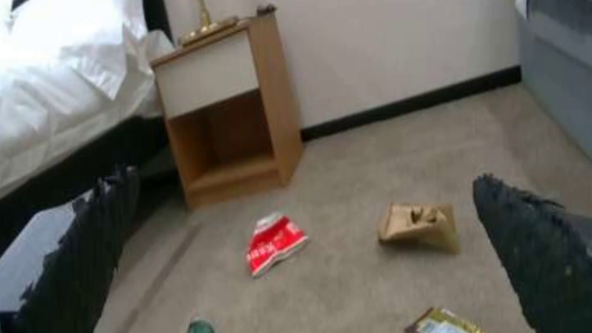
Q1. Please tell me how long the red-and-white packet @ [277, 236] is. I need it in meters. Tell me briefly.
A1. Estimated 0.146 m.

